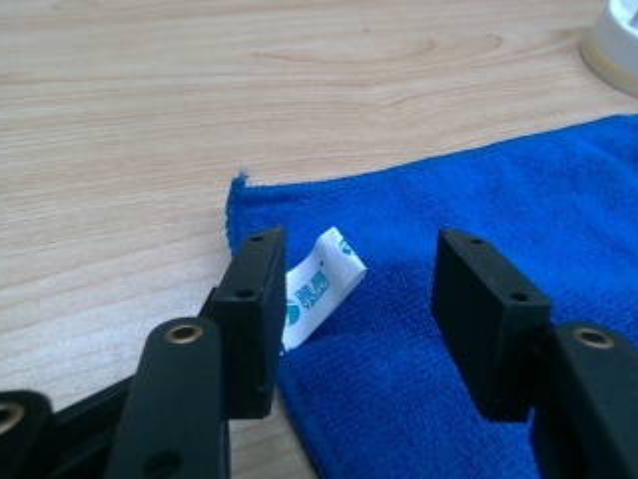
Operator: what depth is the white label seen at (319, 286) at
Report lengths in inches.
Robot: The camera is 4 inches from the white label seen at (319, 286).
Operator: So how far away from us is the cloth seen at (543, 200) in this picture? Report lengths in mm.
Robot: 173 millimeters or so.
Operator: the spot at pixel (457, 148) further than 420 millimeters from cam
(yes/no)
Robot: no
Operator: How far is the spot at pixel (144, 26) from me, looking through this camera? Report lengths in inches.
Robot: Its depth is about 8 inches.
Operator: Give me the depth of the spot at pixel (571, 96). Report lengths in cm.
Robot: 22 centimeters, roughly.
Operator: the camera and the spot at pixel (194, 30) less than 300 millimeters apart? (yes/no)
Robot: yes
